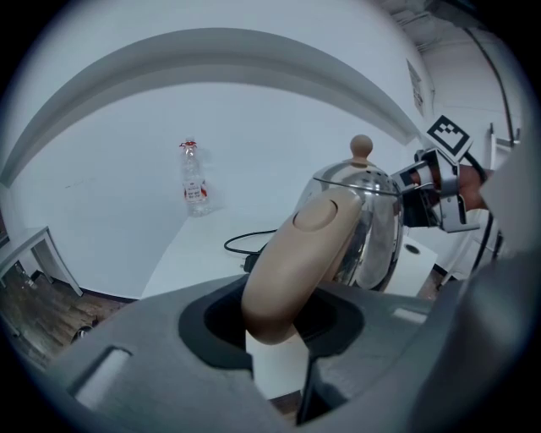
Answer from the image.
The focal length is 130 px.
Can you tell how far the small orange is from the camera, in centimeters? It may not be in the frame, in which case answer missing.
missing
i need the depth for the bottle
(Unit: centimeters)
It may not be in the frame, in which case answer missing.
41.5 cm
